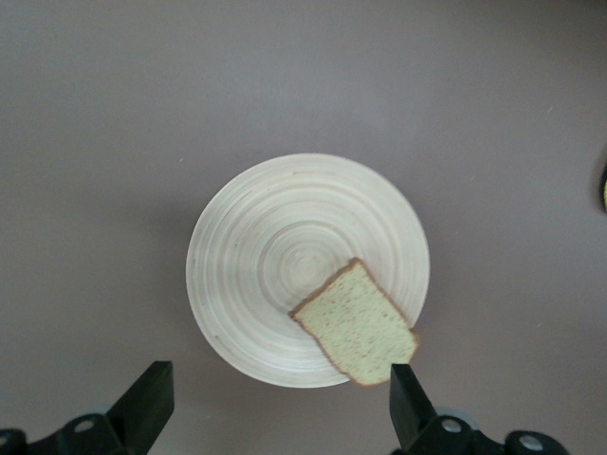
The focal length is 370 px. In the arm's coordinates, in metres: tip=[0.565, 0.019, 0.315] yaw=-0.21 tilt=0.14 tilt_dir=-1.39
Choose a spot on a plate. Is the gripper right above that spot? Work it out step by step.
Plate: pixel (289, 222)
Spot straight below the gripper: (284, 228)
Error right in the image ≈ 0.006 m
Error up in the image ≈ 0.009 m
Image right, in the arm's axes = (cos(yaw), sin(yaw)) = (cos(-0.21), sin(-0.21)) = (0.978, -0.208)
Image up, in the arm's axes = (-sin(yaw), cos(yaw)) = (0.208, 0.978)
Move = error right * image right + error up * image up = 0.006 * (0.978, -0.208) + 0.009 * (0.208, 0.978) = (0.008, 0.008) m
New position = tip + move = (0.565, 0.019) + (0.008, 0.008) = (0.573, 0.027) m
Distance to move = sqrt(0.008^2 + 0.008^2) = 0.011 m
Lined up (within 0.02 m)? 0.011 < 0.02, so yes
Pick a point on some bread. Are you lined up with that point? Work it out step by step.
Bread: pixel (358, 327)
Spot straight below the gripper: (284, 228)
Error right in the image ≈ 0.089 m
Error up in the image ≈ -0.121 m
Image right, in the arm's axes = (cos(yaw), sin(yaw)) = (cos(-0.21), sin(-0.21)) = (0.978, -0.208)
Image up, in the arm's axes = (-sin(yaw), cos(yaw)) = (0.208, 0.978)
Move = error right * image right + error up * image up = 0.089 * (0.978, -0.208) + (-0.121) * (0.208, 0.978) = (0.062, -0.137) m
New position = tip + move = (0.565, 0.019) + (0.062, -0.137) = (0.627, -0.118) m
Distance to move = sqrt(0.062^2 + (-0.137)^2) = 0.150 m
Lined up (within 0.02 m)? 0.150 >= 0.02, so no
